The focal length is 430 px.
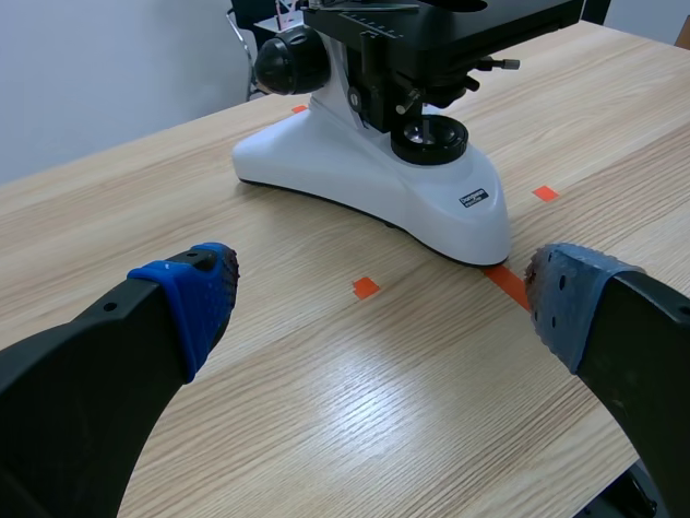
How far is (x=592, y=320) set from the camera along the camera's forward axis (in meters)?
0.095

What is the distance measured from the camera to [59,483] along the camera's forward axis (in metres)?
0.067

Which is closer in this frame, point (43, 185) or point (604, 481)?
point (604, 481)

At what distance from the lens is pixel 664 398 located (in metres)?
0.078

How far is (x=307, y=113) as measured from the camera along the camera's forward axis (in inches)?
17.42

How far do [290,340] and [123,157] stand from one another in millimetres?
372

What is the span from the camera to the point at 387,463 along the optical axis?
26.1 centimetres

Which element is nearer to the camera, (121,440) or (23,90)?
(121,440)

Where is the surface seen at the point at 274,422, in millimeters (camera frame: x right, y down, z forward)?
(-47, 110, 286)

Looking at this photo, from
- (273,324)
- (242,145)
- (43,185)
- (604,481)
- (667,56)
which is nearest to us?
(604,481)

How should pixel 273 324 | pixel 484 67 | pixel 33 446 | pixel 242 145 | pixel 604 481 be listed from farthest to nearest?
pixel 242 145 → pixel 273 324 → pixel 484 67 → pixel 604 481 → pixel 33 446

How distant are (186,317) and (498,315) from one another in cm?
28.0

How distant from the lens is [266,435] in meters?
0.279

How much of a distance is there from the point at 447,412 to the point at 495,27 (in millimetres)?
239

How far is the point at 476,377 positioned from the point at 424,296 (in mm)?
79

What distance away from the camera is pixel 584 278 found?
3.77 inches

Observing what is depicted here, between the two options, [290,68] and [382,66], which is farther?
[290,68]

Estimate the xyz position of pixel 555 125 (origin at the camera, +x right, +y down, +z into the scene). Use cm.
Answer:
(25.2, -16.0, 51.3)

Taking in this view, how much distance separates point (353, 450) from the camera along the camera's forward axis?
0.268m

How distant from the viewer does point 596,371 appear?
3.78 inches

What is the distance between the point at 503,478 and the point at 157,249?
0.351m

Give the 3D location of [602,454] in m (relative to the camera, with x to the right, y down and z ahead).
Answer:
(0.156, 0.118, 0.254)

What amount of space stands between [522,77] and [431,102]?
38.3 centimetres
